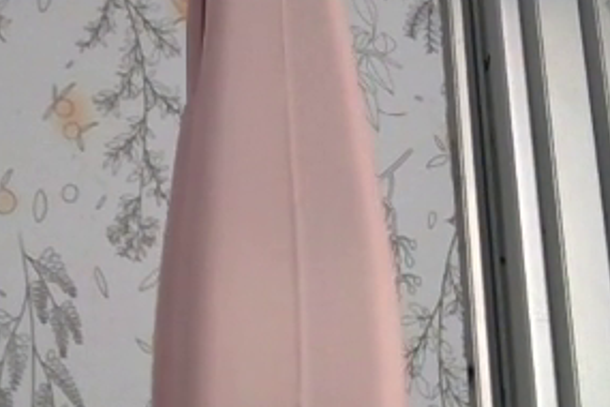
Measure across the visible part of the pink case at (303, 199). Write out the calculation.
True span ≈ 1.5 cm
Endpoints: (170, 199), (382, 199)
Apparent span = 382 - 170 = 212 px
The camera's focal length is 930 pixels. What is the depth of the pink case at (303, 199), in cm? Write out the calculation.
Depth = focal length · true span / apparent span = 930 · 1.5 / 212 = 6.6 cm
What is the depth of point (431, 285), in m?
0.354
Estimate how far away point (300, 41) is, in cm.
7.6
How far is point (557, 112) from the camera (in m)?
0.390
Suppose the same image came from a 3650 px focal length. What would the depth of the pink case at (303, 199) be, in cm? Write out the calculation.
Depth = focal length · true span / apparent span = 3650 · 1.5 / 212 = 25.8 cm
